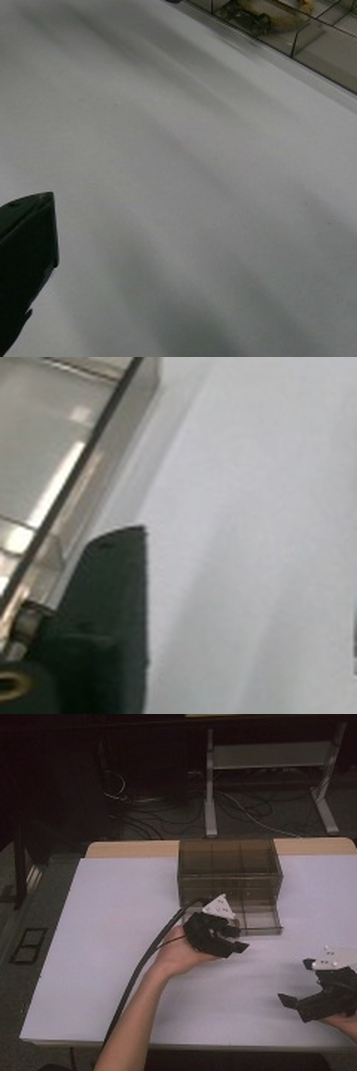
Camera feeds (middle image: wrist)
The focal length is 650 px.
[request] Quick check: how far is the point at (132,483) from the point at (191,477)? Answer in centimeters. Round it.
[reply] 2
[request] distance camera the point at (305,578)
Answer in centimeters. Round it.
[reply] 19
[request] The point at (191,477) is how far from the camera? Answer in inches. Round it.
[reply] 8
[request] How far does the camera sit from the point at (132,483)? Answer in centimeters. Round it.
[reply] 20
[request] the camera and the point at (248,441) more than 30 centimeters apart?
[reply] No
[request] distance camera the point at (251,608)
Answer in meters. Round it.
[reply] 0.18
